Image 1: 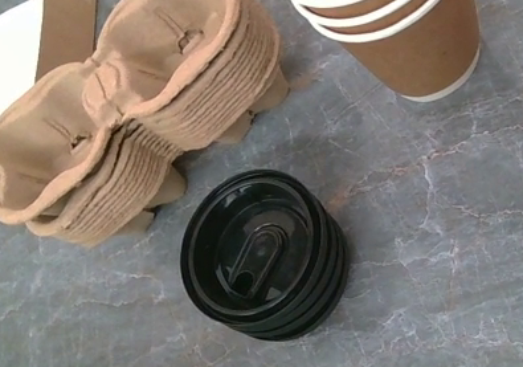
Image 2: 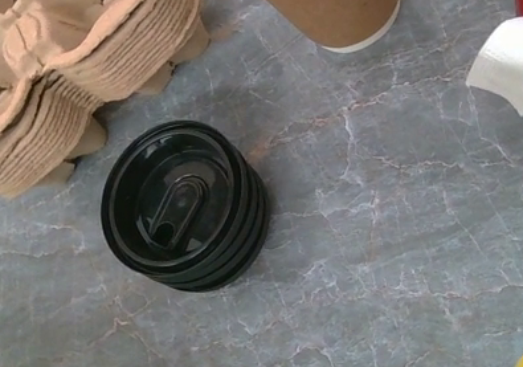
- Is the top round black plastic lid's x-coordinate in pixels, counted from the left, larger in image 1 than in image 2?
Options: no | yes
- yes
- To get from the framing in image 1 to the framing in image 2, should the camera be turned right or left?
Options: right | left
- right
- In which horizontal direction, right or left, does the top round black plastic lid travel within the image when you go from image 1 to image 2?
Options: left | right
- left
